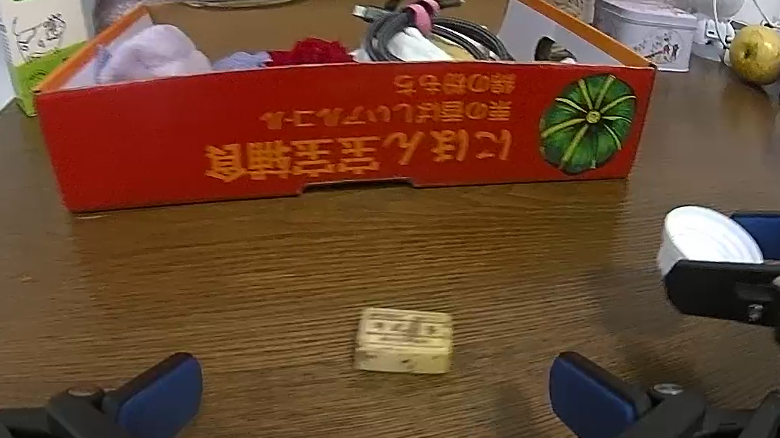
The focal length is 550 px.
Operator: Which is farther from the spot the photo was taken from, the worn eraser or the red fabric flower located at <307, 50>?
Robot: The red fabric flower
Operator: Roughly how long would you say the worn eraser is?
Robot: 3.1 cm
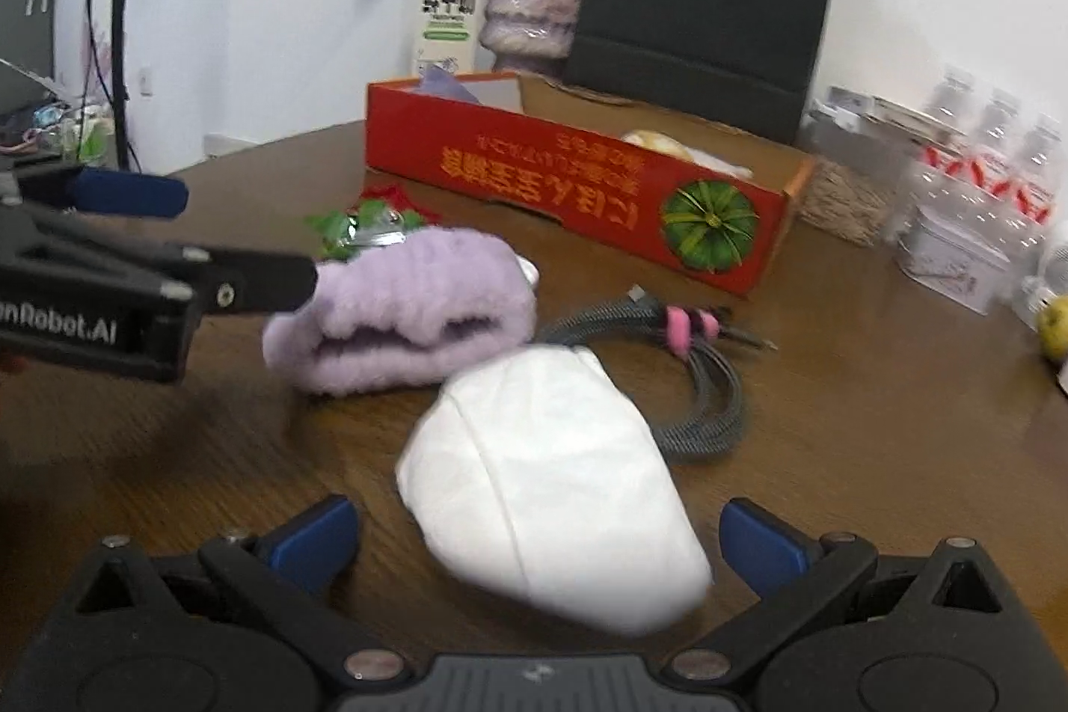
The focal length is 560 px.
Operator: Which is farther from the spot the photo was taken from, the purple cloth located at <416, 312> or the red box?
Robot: The red box
